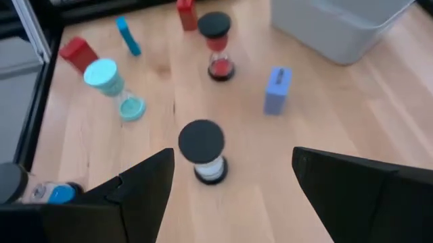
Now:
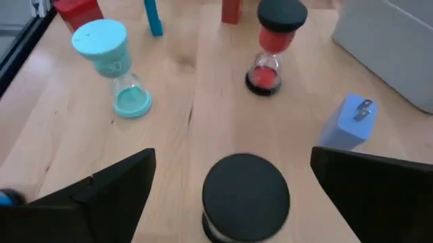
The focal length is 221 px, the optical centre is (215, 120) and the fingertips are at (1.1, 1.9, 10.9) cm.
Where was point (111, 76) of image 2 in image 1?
[113, 95]
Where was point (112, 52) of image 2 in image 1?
[111, 80]
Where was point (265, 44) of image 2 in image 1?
[211, 47]
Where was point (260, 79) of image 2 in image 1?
[216, 70]
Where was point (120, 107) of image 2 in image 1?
[124, 114]
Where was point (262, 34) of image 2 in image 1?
[207, 41]
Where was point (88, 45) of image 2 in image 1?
[94, 79]
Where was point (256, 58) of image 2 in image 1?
[211, 56]
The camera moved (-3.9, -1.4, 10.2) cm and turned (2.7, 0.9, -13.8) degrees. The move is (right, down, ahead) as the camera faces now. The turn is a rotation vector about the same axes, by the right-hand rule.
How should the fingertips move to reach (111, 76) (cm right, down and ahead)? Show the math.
Match in image 1: (113, 95)
Lens distortion: small
With the camera's turn undone = (113, 95) rotated by (-2.7, -0.9, 13.8) degrees = (117, 81)
Shift in x = 117 - 111 = 6 px, too small to triangulate
Estimated depth ≈ 20.1 cm
Right of the camera = (x - centre x) × depth / focal length = (111 - 215) × 20.1 / 221 = -9.5 cm
Down from the camera = (y - centre y) × depth / focal length = (76 - 120) × 20.1 / 221 = -4.0 cm
Offset = (right, down, depth) - fingertips = (-9.5, -4.0, 20.1) - (1.1, 1.9, 10.9) = (-10.6, -5.9, 9.2) cm
Would the fingertips close on that exact spot? no
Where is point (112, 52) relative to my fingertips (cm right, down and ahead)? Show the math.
Match in image 1: (111, 80)
Lens distortion: small
With the camera's turn undone = (111, 80) rotated by (-2.7, -0.9, 13.8) degrees = (119, 66)
Shift in y = 66 - 52 = 14 px
Pixels from centre = 66 - 120 = -54 px
Depth = (focal length × move down - pixels from centre × move ahead) / shift = (221 × (-1.4) - (-54) × 10.2) / 14 = (-309.4 - (-550.8)) / 14 = 241.4 / 14 = 17.2 cm
Right of the camera = (x - centre x) × depth / focal length = (112 - 215) × 17.2 / 221 = -8.0 cm
Down from the camera = (y - centre y) × depth / focal length = (52 - 120) × 17.2 / 221 = -5.3 cm
Offset = (right, down, depth) - fingertips = (-8.0, -5.3, 17.2) - (1.1, 1.9, 10.9) = (-9.1, -7.2, 6.3) cm
Would the fingertips close on that exact spot? no
